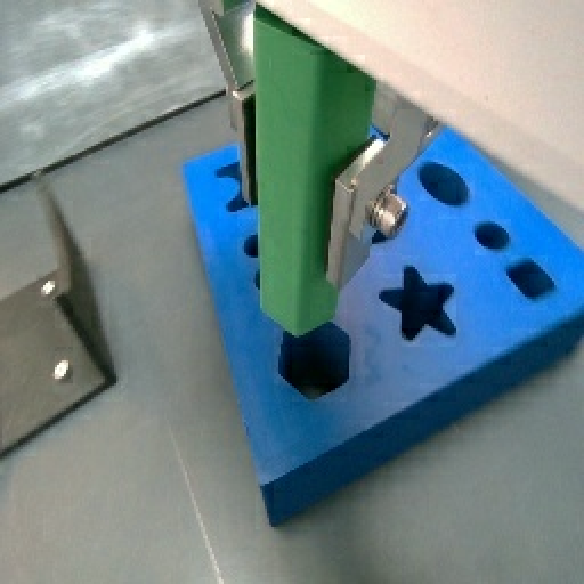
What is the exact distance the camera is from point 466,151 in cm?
29.0

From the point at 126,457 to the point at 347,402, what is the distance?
149 mm

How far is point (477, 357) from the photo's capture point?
193 mm

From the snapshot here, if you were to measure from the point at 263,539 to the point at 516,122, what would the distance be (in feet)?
0.64

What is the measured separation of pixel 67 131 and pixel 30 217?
9.8 centimetres

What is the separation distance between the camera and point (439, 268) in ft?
0.75

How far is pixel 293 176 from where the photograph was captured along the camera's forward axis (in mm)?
117

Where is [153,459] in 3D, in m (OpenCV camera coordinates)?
(-0.085, 0.081, 0.229)

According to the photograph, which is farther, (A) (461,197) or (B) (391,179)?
(A) (461,197)

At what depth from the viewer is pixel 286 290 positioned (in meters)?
0.15

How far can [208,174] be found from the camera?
301 mm

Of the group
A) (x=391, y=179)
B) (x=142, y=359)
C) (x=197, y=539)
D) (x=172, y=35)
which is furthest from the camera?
(x=172, y=35)

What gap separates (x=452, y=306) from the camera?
0.21m

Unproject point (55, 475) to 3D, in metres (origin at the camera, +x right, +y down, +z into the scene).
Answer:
(-0.149, 0.089, 0.229)

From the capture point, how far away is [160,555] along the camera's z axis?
20.0 centimetres

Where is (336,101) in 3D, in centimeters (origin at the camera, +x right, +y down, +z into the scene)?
(1.5, -4.1, 10.1)

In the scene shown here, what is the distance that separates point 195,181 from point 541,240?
10.12 inches

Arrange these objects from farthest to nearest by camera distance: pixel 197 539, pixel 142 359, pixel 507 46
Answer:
pixel 142 359, pixel 197 539, pixel 507 46

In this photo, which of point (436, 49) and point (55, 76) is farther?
point (55, 76)

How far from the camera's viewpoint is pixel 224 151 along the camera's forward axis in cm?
31.7

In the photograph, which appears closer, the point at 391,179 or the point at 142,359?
the point at 391,179

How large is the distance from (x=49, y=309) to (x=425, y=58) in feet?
1.05

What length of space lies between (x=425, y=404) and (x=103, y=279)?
27.5 centimetres
